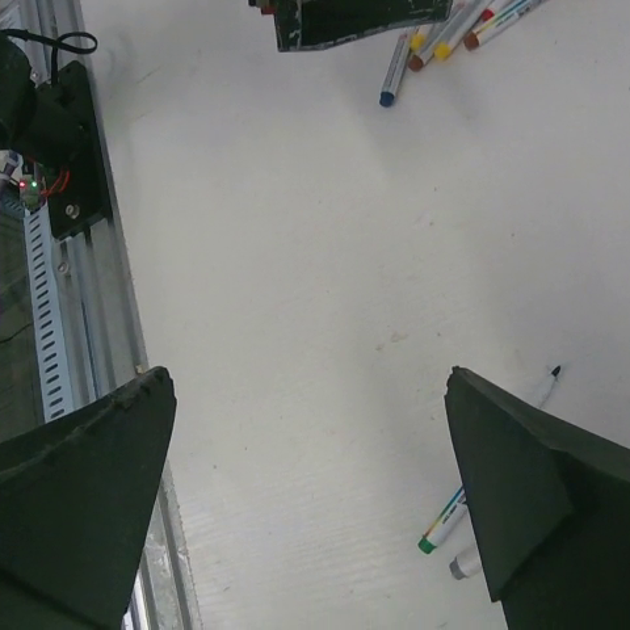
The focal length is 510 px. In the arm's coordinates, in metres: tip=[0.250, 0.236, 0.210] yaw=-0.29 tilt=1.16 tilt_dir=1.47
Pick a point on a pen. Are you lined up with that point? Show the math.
Pen: at (394, 78)
Going straight down, the gripper lands at: (437, 414)
Error right in the image ≈ -0.015 m
Error up in the image ≈ 0.243 m
Image right, in the arm's axes = (cos(yaw), sin(yaw)) = (cos(-0.29), sin(-0.29)) = (0.958, -0.286)
Image up, in the arm's axes = (-sin(yaw), cos(yaw)) = (0.286, 0.958)
Move = error right * image right + error up * image up = -0.015 * (0.958, -0.286) + 0.243 * (0.286, 0.958) = (0.055, 0.237) m
Goal = tip + move = (0.250, 0.236) + (0.055, 0.237) = (0.305, 0.473) m
Length of the move = sqrt(0.055^2 + 0.237^2) = 0.243 m
Lined up (within 0.02 m)? 0.243 >= 0.02, so no
